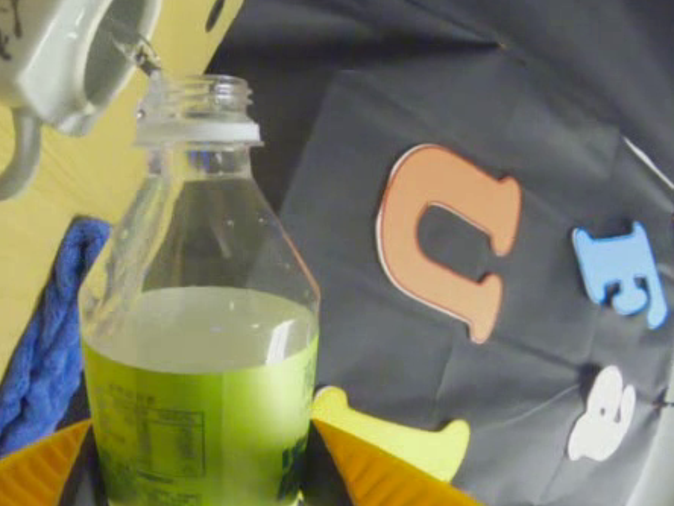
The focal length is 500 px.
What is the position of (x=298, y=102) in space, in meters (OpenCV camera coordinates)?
(-0.056, -0.280, 0.769)

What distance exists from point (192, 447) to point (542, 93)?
1.211 m

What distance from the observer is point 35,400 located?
0.388m

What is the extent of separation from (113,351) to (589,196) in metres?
1.229

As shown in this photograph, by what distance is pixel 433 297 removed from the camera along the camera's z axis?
0.799 metres

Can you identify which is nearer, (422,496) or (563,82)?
(422,496)

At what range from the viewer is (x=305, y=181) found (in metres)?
0.734

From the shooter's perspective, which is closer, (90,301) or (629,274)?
(90,301)

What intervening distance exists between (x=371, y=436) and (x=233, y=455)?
0.651 meters

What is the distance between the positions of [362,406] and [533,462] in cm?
46.4

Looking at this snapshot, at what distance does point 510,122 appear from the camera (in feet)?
3.267

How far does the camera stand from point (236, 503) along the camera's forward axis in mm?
109

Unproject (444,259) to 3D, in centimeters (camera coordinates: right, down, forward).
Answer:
(18.7, 1.4, 83.0)

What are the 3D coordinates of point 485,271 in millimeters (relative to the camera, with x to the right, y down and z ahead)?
(275, 41, 870)

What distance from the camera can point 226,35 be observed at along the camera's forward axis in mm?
754

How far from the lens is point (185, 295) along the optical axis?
0.334 ft

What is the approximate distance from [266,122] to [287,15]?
0.290m

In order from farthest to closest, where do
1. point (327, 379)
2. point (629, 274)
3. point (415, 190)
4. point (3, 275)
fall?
point (629, 274), point (415, 190), point (327, 379), point (3, 275)

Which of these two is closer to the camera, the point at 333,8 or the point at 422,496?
the point at 422,496

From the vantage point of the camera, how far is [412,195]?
0.824m

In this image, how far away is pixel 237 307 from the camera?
0.343ft

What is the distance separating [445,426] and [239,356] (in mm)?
757

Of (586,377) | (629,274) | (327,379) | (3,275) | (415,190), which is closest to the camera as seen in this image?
(3,275)
